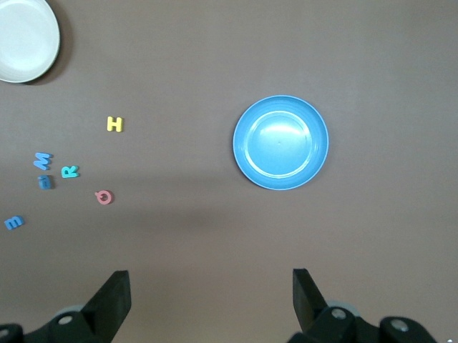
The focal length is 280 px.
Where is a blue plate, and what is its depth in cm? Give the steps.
Position in the image: (280, 135)
Edge pixels: (233, 142), (328, 142)
Apparent size = 328 - 233 = 95 px
Real size ≈ 19.6 cm
Distance = focal length × real size / apparent size = 280 × 19.6 / 95 = 57.8 cm
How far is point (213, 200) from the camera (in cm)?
62.0
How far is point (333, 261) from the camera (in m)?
0.62
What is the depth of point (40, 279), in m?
0.66
